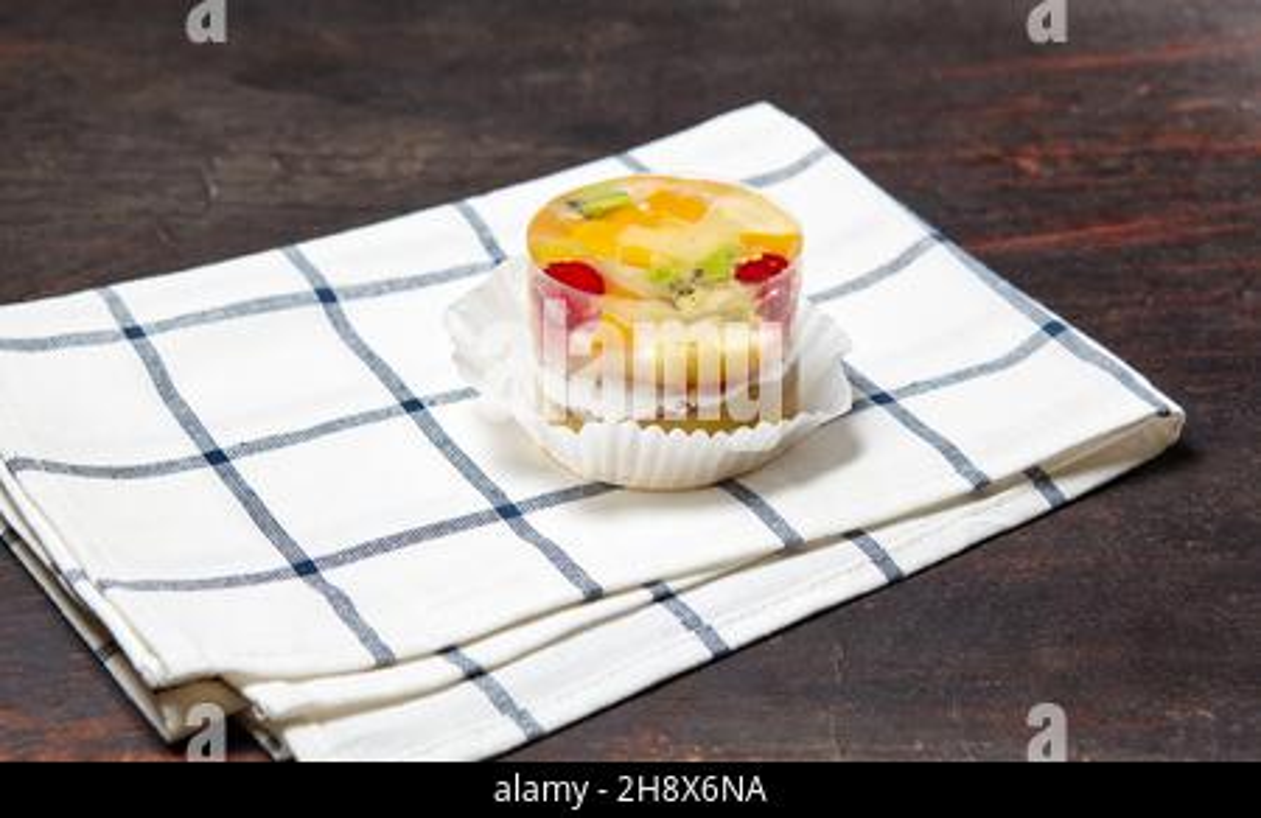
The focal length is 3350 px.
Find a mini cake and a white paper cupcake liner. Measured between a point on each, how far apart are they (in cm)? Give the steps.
Mini cake: at (665, 303), depth ≈ 85.3 cm
White paper cupcake liner: at (631, 441), depth ≈ 85.3 cm
Offset in the image plane ≈ 3.6 cm
Depth offset = 85.3 − 85.3 = 0.0 cm
Straight-line distance = √(offset in the image plane² + depth offset²) = √(3.6² + 0.0²) = 3.6 cm
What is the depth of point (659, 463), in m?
0.859
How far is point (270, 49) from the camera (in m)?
1.118
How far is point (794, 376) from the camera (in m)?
0.886
